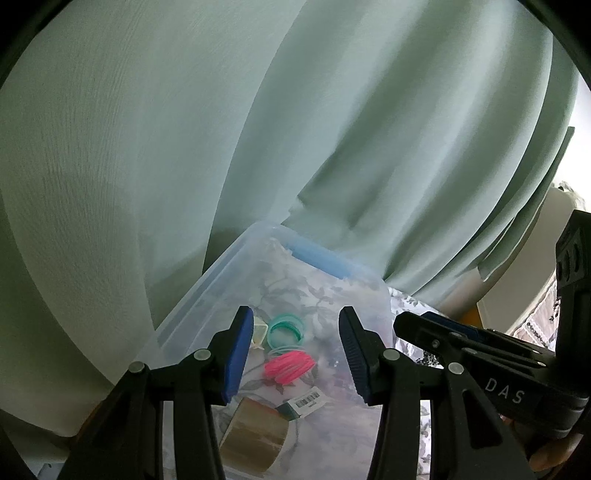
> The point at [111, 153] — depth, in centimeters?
10
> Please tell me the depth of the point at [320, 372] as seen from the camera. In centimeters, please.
34
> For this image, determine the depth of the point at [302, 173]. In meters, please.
0.42
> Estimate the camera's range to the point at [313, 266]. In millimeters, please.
328
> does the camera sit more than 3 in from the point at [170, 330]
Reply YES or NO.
YES.
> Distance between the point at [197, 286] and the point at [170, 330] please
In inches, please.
2
